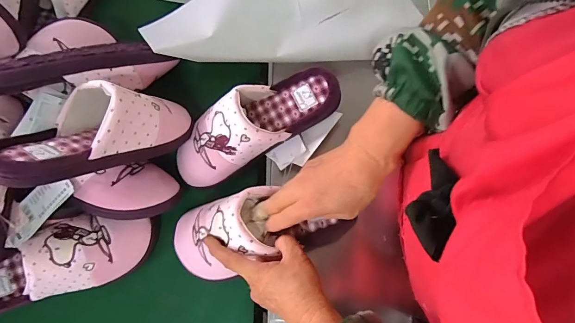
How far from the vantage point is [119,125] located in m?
0.371

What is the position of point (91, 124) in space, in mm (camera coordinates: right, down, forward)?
(-228, -43, 409)

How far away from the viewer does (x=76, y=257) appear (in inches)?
16.35

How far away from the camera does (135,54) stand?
436 millimetres

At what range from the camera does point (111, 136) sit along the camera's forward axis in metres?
0.366

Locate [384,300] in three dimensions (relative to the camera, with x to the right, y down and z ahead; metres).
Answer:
(0.135, 0.194, 0.490)

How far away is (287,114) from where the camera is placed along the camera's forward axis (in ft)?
1.532

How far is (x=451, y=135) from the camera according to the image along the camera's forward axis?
284mm

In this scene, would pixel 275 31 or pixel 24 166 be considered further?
pixel 275 31

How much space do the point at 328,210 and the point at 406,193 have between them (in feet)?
0.253

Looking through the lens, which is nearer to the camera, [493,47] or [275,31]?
[493,47]

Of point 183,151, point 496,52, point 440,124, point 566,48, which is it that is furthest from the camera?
point 183,151

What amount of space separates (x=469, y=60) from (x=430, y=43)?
0.033m

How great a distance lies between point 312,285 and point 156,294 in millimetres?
249

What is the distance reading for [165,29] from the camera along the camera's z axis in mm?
471

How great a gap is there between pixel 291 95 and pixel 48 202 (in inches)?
12.64

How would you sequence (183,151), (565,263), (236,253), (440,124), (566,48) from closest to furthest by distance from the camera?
(565,263) < (566,48) < (440,124) < (236,253) < (183,151)

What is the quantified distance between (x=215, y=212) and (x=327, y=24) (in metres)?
0.307

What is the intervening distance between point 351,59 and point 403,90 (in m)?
0.214

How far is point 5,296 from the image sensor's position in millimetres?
438

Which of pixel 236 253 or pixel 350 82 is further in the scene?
pixel 350 82

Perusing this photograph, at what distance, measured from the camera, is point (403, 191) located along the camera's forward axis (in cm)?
34.9

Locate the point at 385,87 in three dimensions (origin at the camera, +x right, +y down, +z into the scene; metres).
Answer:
(0.088, -0.066, 0.313)
